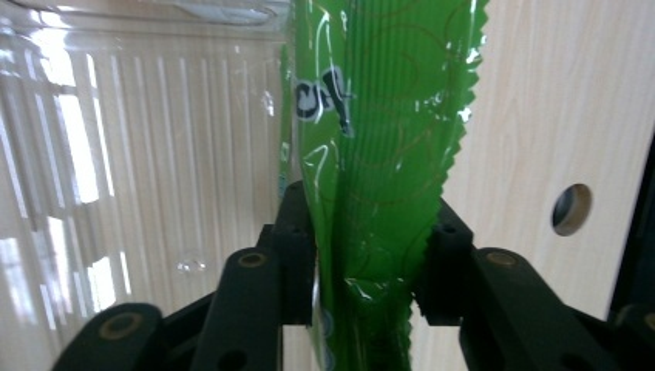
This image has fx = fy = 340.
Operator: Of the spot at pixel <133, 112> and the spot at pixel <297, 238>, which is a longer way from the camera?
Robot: spot at pixel <133, 112>
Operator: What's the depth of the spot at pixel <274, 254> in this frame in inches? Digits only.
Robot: 3
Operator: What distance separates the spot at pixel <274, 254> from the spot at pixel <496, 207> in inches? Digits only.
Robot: 9
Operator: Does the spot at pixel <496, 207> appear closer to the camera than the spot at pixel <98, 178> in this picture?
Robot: Nope
